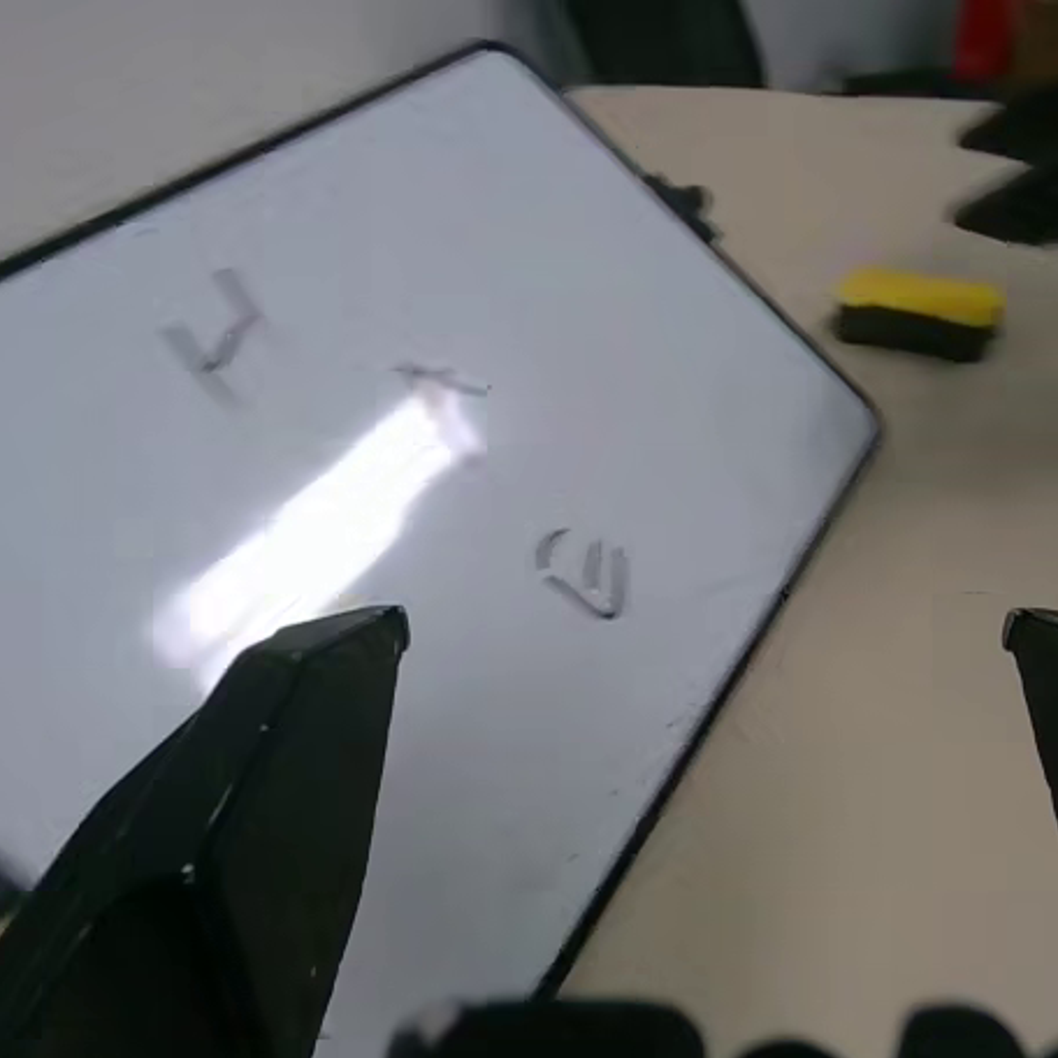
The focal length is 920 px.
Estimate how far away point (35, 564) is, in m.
0.184
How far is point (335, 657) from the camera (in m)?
0.081
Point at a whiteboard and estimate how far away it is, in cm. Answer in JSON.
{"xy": [504, 411], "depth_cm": 25.6}
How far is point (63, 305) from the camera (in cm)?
20.7
